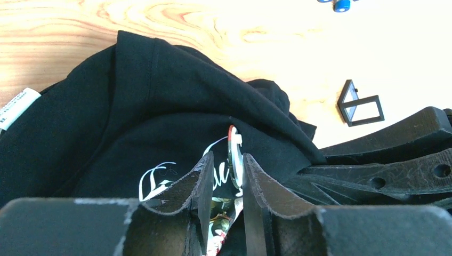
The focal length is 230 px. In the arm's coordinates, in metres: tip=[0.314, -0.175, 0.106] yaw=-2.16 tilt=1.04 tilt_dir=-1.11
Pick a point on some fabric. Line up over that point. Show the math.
Fabric: pixel (143, 109)
Going straight down, the gripper lands at: (227, 157)
Offset right in the picture ≈ -0.034 m
Offset up in the picture ≈ 0.031 m
Picture right, in the arm's axes = (cos(yaw), sin(yaw)) = (cos(-2.16), sin(-2.16)) = (-0.556, -0.831)
Picture up, in the arm's axes = (-sin(yaw), cos(yaw)) = (0.831, -0.556)
Move = offset right × picture right + offset up × picture up = -0.034 × (-0.556, -0.831) + 0.031 × (0.831, -0.556) = (0.045, 0.011) m
Goal = tip + move = (0.314, -0.175) + (0.045, 0.011) = (0.359, -0.164) m
Distance to move = √(0.045² + 0.011²) = 0.046 m
Lined up to begin with (within 0.02 m)? 0.046 ≥ 0.02, so no
